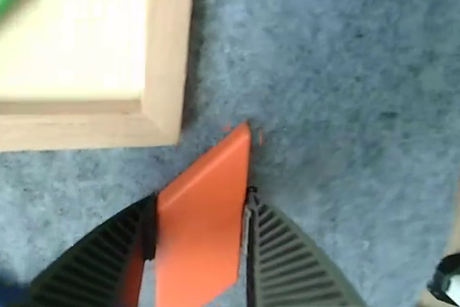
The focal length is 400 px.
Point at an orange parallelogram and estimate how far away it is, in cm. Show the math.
Position in the image: (200, 207)
Edges: (158, 226), (240, 234)
Apparent size = sqrt((240 - 158)**2 + (234 - 226)**2) = 82 px
Real size ~ 2.5 cm
Depth = focal length * real size / apparent size = 400 * 2.5 / 82 = 12.2 cm
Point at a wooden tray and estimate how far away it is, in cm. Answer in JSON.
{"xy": [81, 68], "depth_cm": 9.8}
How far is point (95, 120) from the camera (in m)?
0.099
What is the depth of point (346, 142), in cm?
12.6
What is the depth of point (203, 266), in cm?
12.4
